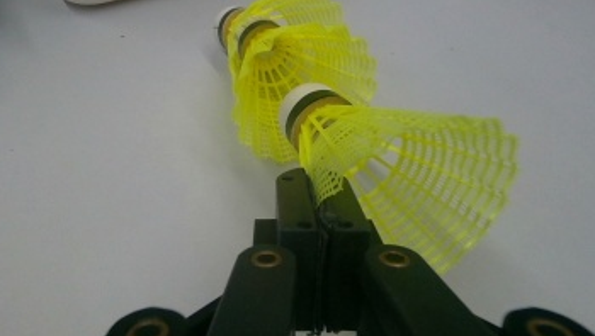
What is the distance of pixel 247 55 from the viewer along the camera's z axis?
0.536ft

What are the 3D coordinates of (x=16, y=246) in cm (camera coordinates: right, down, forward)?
(-11.5, 3.2, 14.4)

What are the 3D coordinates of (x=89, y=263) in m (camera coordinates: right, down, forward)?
(-0.082, 0.038, 0.141)

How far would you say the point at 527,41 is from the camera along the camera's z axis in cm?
23.8

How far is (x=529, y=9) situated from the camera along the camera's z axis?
0.861 ft

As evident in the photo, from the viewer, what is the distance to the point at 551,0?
26.9 centimetres

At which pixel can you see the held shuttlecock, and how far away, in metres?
(410,175), 0.162 metres

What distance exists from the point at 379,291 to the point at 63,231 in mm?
141

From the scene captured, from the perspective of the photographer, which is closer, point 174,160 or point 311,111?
point 311,111

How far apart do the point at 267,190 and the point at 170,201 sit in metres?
0.043

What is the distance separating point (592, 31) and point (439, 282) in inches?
10.45

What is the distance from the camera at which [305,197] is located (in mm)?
93

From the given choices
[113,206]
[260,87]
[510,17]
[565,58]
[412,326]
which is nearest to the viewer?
[412,326]

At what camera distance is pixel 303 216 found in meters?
0.084

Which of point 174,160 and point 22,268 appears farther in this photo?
point 174,160

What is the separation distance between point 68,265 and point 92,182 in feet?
0.134

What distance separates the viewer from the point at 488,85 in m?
0.212

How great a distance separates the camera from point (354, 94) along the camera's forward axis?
0.610ft
